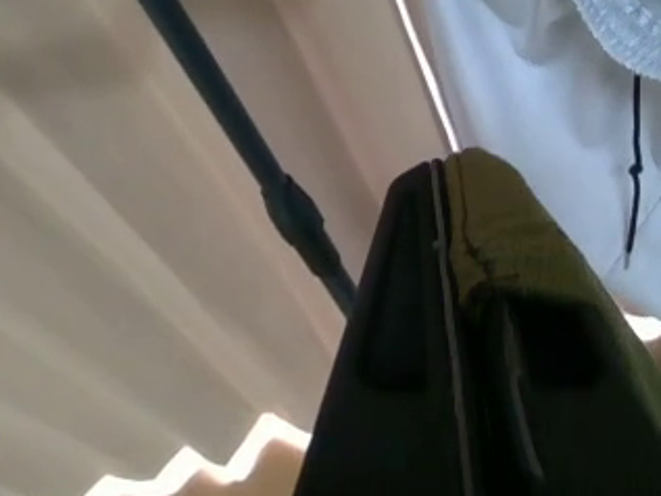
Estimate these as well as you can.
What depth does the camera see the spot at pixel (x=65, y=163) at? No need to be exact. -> Around 707 mm
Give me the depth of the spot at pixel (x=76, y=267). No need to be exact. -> Around 821 mm
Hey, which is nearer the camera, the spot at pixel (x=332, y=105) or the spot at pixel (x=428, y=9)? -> The spot at pixel (x=428, y=9)
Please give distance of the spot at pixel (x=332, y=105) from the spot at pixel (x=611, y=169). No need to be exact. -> Around 292 mm
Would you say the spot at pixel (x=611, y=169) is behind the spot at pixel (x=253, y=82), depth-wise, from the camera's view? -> No
